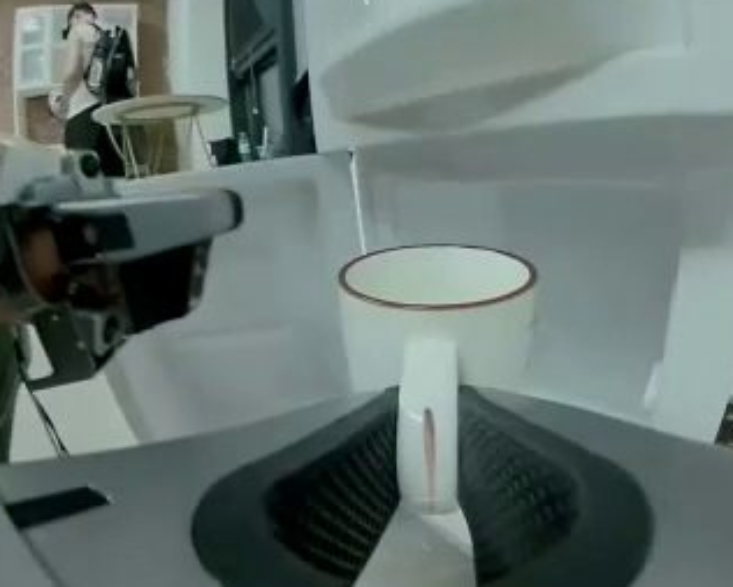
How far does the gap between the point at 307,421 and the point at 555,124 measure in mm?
141

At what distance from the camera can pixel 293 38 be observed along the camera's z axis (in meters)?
1.43

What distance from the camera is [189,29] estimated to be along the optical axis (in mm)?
1850

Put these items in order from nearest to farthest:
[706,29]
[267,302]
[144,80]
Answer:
[706,29] < [267,302] < [144,80]

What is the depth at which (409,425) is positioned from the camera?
0.10 metres

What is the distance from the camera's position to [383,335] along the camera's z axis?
0.12 meters

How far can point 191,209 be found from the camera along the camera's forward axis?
17.5 cm

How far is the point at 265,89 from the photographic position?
6.346 ft

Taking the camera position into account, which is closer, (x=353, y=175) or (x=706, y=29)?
(x=706, y=29)

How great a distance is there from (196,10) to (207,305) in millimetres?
2601

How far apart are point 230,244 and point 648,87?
33.6 centimetres

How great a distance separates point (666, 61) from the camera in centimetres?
7.4

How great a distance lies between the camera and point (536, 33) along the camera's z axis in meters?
0.10

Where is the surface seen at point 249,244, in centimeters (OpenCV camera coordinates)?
(-11.2, -4.4, 33.1)

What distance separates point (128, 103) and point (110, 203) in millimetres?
1155

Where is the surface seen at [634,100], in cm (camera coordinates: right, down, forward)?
(9.5, -6.6, 8.9)

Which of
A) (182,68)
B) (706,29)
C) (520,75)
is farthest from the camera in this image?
(182,68)

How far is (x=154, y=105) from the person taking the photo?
1006 millimetres

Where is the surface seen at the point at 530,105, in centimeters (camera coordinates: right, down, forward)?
(6.8, -7.7, 12.1)

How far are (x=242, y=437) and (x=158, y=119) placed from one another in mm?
1511

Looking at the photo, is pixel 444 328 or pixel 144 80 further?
pixel 144 80

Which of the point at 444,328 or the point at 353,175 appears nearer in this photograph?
the point at 444,328

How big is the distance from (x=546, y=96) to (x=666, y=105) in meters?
0.05
